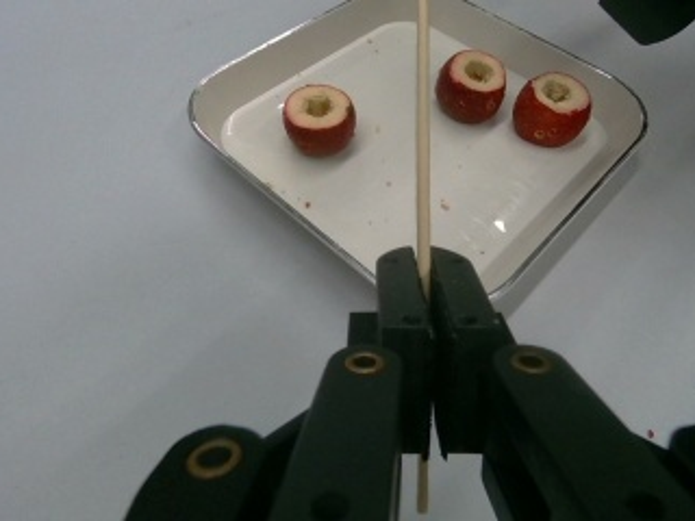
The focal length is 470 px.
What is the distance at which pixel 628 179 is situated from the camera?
0.639 ft

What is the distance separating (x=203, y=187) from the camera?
19.4 centimetres

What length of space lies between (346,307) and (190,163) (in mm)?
94

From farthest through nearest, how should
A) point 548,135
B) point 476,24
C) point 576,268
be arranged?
point 476,24 → point 548,135 → point 576,268

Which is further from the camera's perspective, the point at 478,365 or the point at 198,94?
the point at 198,94

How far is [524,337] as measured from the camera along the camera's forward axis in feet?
0.52

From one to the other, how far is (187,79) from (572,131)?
0.583 feet

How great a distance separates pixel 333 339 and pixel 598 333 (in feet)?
0.30

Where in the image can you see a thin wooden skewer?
(422, 131)

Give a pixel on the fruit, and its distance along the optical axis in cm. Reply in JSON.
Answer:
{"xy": [320, 120], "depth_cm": 18.4}

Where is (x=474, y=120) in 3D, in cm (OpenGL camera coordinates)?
(5.5, 6.1, -20.2)

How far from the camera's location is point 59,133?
211 millimetres

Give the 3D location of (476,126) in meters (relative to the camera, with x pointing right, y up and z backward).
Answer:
(0.058, 0.060, -0.208)

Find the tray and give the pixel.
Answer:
(270, 196)

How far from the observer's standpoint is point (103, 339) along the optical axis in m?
0.16

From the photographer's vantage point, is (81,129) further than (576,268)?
Yes

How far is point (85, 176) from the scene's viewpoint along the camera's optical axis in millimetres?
198

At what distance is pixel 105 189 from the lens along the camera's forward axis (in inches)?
7.62

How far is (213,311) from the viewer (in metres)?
0.16

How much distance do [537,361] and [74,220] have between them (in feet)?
0.59
